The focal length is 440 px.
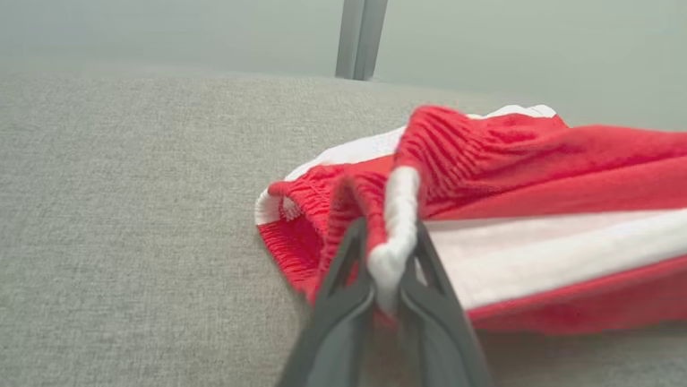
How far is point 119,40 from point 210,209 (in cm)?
55.5

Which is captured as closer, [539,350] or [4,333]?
[4,333]

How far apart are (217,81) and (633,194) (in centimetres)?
33.1

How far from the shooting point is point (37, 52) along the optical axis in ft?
2.169

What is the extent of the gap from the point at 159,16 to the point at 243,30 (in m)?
0.118

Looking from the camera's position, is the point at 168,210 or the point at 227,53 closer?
the point at 168,210

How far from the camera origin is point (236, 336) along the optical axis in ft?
0.603

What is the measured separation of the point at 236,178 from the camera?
0.264m

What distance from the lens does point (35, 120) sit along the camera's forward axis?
28.8 centimetres

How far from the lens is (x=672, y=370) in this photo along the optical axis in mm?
198

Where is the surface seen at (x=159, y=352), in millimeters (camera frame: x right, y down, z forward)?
(-72, 63, 175)

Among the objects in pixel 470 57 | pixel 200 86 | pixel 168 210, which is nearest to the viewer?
pixel 168 210

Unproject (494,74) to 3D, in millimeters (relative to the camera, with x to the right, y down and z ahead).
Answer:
(284, -223, 809)

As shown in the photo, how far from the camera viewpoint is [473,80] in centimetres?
80.9

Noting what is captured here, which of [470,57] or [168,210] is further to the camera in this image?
[470,57]

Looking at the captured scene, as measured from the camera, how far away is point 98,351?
172 mm

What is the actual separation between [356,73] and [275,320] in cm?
63.4

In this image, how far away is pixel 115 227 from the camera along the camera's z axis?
221 mm

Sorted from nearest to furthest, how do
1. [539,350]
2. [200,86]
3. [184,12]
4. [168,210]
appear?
1. [539,350]
2. [168,210]
3. [200,86]
4. [184,12]

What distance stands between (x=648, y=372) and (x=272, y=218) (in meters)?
0.199

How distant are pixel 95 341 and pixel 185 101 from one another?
20.5 centimetres

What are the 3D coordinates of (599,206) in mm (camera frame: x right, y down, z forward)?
(78, 4, 127)

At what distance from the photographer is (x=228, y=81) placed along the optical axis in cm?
38.2
